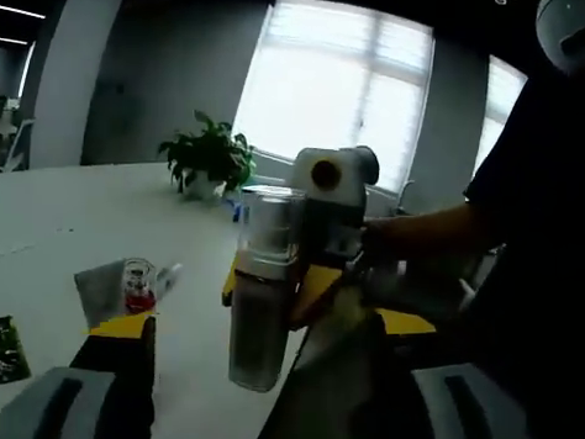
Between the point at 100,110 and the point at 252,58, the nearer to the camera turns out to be the point at 252,58.
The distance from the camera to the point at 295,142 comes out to 2.52 m.
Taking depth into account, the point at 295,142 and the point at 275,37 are 1.20 m apart.
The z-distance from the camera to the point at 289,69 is 2.36 m.
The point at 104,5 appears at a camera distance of 1.58 m.
